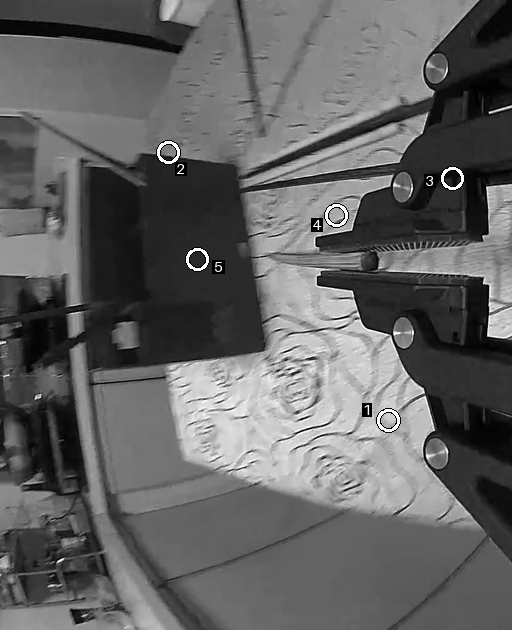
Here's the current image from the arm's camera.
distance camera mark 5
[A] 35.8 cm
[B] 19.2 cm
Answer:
[A] 35.8 cm
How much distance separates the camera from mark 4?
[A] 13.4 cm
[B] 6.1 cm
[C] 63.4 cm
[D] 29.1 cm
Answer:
[D] 29.1 cm
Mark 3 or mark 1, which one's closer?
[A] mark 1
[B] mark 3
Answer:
[B] mark 3
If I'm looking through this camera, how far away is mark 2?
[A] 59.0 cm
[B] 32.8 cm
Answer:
[A] 59.0 cm
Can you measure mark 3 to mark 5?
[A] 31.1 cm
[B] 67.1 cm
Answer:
[A] 31.1 cm
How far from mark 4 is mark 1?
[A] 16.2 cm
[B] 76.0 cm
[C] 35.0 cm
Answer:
[A] 16.2 cm
